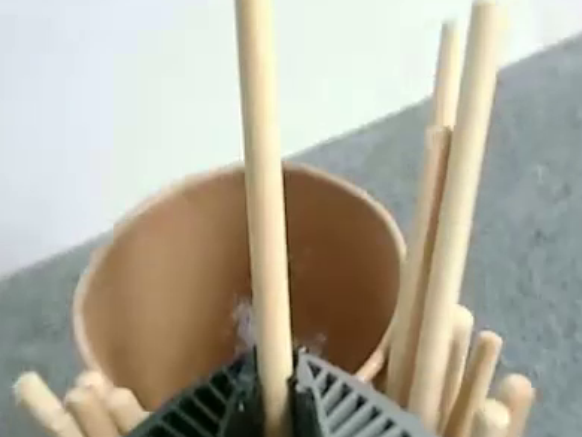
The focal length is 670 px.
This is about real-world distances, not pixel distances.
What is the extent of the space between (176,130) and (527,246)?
224 mm

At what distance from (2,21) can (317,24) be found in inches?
7.15

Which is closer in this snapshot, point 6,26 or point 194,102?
point 6,26

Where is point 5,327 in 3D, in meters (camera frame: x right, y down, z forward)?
(-0.169, 0.065, 0.400)

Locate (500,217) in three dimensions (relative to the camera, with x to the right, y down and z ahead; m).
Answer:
(0.126, -0.001, 0.405)

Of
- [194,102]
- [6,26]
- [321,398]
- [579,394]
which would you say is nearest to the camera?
[321,398]

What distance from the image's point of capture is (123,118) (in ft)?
1.350

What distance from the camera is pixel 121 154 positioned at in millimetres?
423

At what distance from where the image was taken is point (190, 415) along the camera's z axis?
113mm

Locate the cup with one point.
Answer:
[161, 290]

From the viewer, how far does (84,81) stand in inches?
15.36

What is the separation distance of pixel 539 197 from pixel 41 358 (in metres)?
0.308

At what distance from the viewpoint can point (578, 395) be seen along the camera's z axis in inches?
12.09

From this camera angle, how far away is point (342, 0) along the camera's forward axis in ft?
1.414

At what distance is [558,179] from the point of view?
422 millimetres

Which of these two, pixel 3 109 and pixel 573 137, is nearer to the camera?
pixel 3 109

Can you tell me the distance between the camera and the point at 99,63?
1.274 feet

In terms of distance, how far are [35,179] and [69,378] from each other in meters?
0.123
